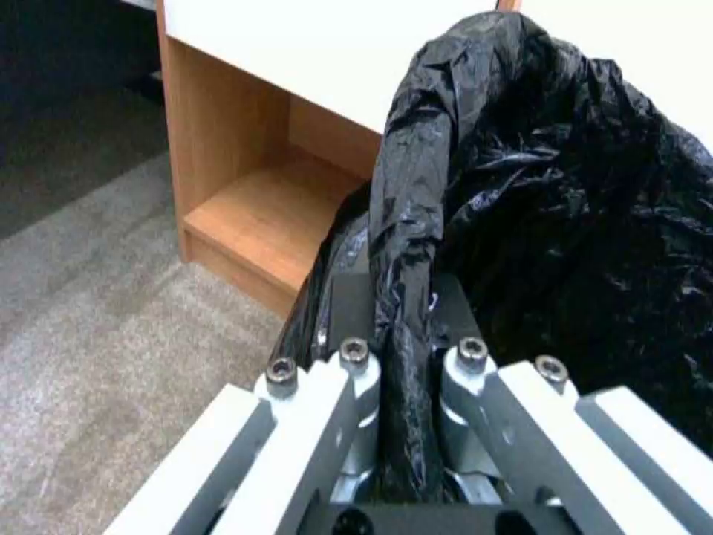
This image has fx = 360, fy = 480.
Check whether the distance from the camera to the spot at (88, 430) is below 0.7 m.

yes

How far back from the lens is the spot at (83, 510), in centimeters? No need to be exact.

36

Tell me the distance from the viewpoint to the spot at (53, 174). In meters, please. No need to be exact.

0.67

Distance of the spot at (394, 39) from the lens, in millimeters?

322

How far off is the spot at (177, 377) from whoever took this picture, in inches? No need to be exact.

19

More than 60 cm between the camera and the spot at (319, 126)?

yes

